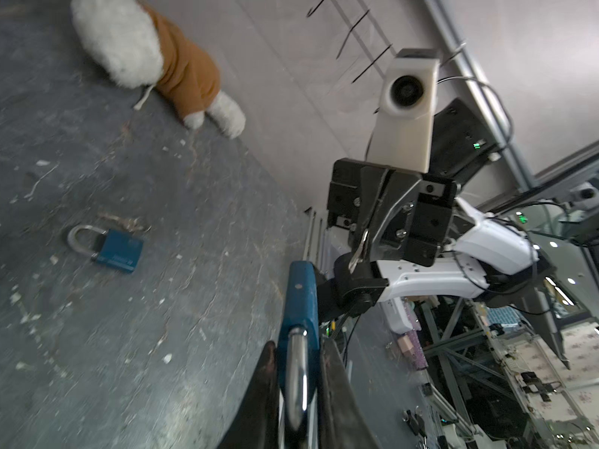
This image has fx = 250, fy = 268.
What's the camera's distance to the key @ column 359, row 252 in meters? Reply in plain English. Roughly 0.15 m from the viewpoint.
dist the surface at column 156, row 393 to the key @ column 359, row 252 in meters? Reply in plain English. It's about 0.23 m.
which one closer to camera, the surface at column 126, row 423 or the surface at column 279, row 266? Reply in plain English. It looks like the surface at column 126, row 423 is nearer.
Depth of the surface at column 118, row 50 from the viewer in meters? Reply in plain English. The surface at column 118, row 50 sits about 0.33 m away.
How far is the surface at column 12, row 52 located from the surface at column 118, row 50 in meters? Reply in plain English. Approximately 0.11 m.
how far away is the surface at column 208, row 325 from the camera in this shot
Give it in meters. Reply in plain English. It's about 0.31 m away.
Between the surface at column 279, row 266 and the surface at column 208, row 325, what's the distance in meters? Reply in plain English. About 0.19 m apart.
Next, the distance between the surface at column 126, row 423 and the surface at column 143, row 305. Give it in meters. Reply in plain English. roughly 0.09 m
